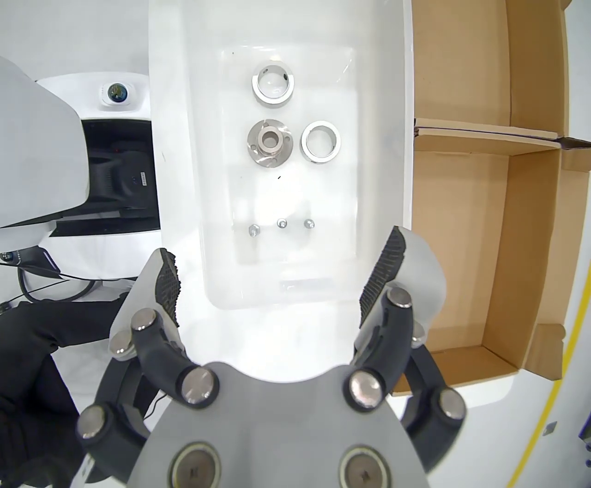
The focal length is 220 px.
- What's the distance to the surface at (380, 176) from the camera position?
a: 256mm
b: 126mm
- a
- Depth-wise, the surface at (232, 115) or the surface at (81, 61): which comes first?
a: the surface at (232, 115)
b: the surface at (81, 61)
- a
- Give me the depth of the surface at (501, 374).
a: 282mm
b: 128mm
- a
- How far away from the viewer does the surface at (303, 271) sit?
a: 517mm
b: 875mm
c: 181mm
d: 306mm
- d
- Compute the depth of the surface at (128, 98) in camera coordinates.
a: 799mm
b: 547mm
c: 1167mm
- b
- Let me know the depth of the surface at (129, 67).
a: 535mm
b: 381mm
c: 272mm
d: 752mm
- d
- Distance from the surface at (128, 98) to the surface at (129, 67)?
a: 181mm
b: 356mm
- b
